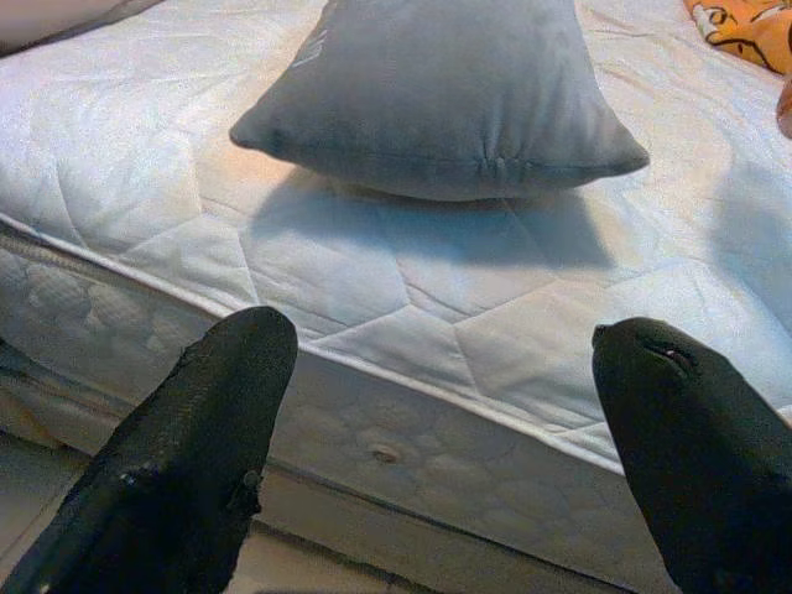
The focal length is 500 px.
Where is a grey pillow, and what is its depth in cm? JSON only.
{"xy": [436, 99], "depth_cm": 29.8}
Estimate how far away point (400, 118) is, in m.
0.302
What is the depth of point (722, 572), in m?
0.064
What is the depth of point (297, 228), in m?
0.386
